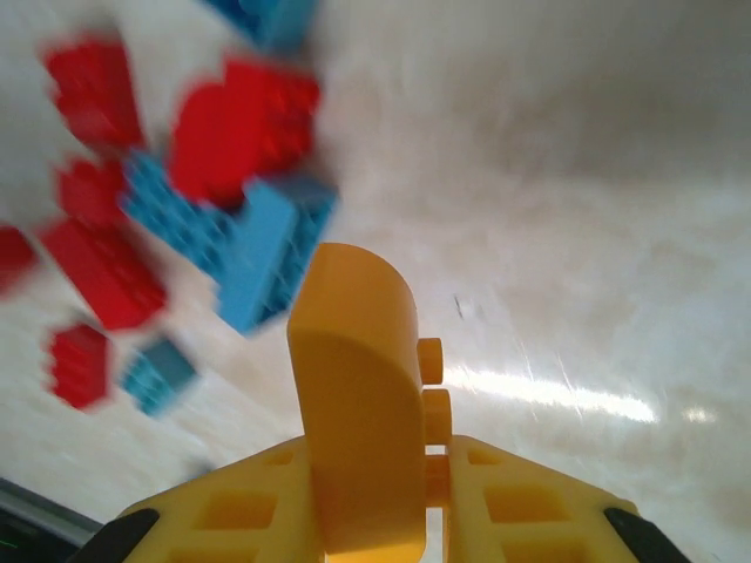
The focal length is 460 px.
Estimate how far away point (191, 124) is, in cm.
17.0
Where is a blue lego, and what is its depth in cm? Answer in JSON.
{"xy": [279, 225], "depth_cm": 16.7}
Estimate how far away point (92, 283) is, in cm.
22.5
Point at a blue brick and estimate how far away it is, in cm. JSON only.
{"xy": [275, 24], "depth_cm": 15.6}
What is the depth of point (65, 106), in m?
0.212
